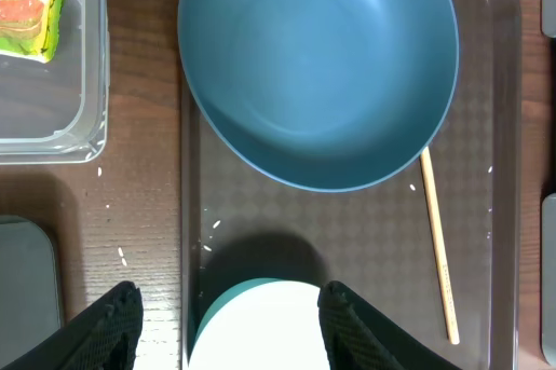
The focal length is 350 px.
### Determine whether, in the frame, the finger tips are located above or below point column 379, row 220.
In the frame, the finger tips are below point column 379, row 220.

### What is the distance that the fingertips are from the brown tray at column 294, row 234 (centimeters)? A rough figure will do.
19 cm from the fingertips.

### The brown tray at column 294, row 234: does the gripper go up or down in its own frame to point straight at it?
Shift down.

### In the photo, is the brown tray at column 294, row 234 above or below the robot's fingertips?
In the photo, the brown tray at column 294, row 234 is above the robot's fingertips.

